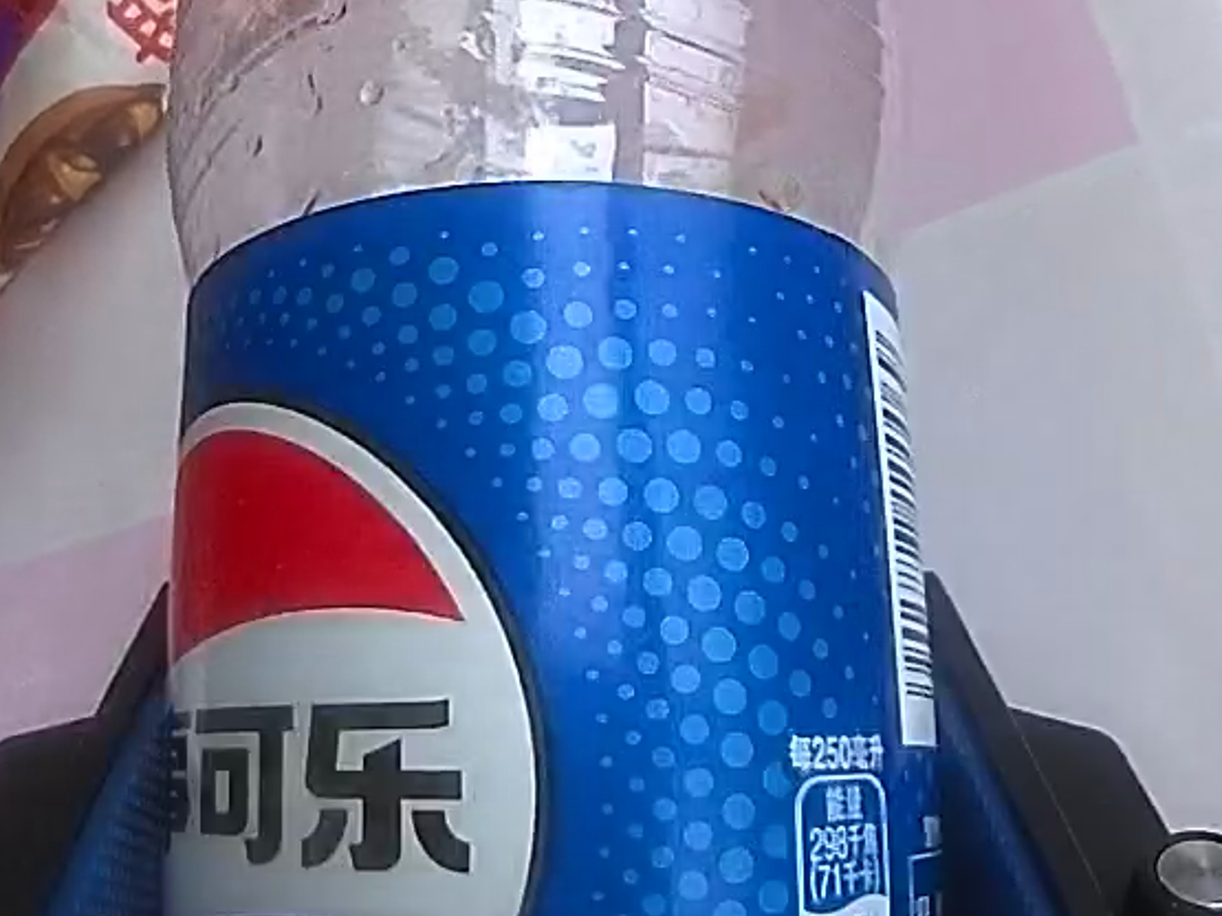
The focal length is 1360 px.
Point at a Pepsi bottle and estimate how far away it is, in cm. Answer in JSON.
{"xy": [529, 597], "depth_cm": 8.5}
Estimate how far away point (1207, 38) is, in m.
0.195
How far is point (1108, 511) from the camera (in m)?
0.176
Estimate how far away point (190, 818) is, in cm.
9.1
